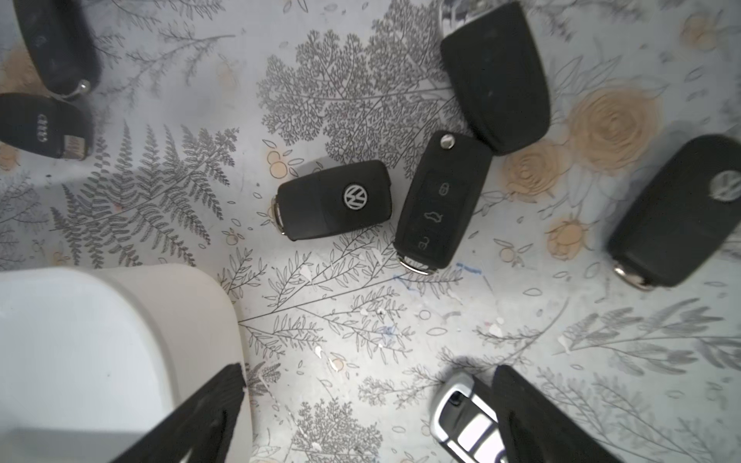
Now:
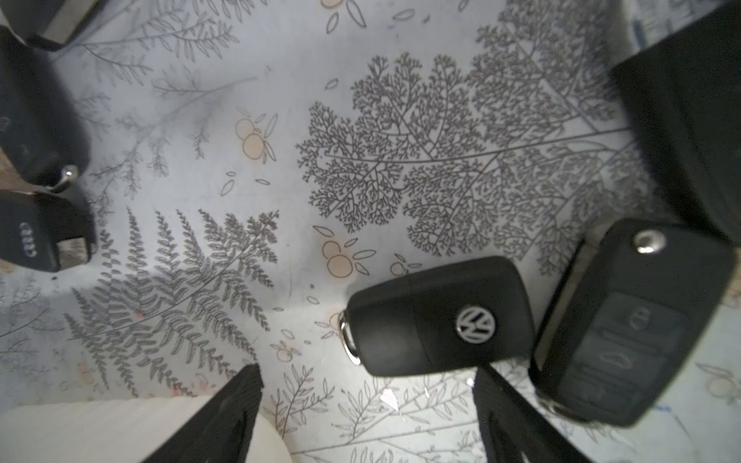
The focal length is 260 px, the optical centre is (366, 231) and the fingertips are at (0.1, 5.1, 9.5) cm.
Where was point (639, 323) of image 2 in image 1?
[444, 191]
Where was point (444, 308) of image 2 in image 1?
[337, 185]
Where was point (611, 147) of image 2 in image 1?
[444, 98]
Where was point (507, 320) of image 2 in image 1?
[374, 194]
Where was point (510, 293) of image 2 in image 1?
[377, 177]
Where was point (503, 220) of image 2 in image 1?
[384, 141]
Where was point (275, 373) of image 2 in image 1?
[223, 255]
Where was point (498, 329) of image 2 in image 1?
[368, 200]
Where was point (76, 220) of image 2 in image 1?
[81, 124]
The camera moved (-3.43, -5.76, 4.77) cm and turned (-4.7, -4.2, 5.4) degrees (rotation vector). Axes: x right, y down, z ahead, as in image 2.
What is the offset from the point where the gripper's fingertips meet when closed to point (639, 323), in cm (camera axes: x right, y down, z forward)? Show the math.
Same point in image 1: (444, 191)
Lens distortion: small
Corrected for the turn = (444, 191) rotated by (4.7, 4.2, -5.4) degrees = (461, 159)
Parallax in x = 461 - 639 = -178 px
Pixels from centre = 461 - 366 = 95 px
Depth = (focal length * move right - pixels from centre * move ahead) / parallax = (260 * (-3.43) - 95 * 4.77) / (-178) = (-891.8 - 453.15) / (-178) = -1344.95 / (-178) = 7.6 cm
Right of the camera ~ 8.0 cm
Down from the camera ~ 2.5 cm
Offset = (right, down, depth) - fingertips = (8.0, 2.5, 7.6) - (0.1, 5.1, 9.5) = (7.9, -2.6, -1.9) cm
Would the fingertips close on that exact spot? no
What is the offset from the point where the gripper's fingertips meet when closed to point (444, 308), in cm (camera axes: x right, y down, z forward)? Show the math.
Same point in image 1: (337, 185)
Lens distortion: small
Corrected for the turn = (337, 185) rotated by (4.7, 4.2, -5.4) degrees = (351, 165)
Parallax in y = 165 - 308 = -143 px
Pixels from centre = 165 - 231 = -66 px
Depth = (focal length * move down - pixels from centre * move ahead) / parallax = (260 * (-5.76) - (-66) * 4.77) / (-143) = (-1497.6 - (-314.82)) / (-143) = -1182.78 / (-143) = 8.3 cm
Right of the camera = (x - centre x) * depth / focal length = (444 - 366) * 8.3 / 260 = 2.5 cm
Down from the camera = (y - centre y) * depth / focal length = (308 - 231) * 8.3 / 260 = 2.5 cm
Offset = (right, down, depth) - fingertips = (2.5, 2.5, 8.3) - (0.1, 5.1, 9.5) = (2.4, -2.6, -1.2) cm
Would the fingertips close on that exact spot? no
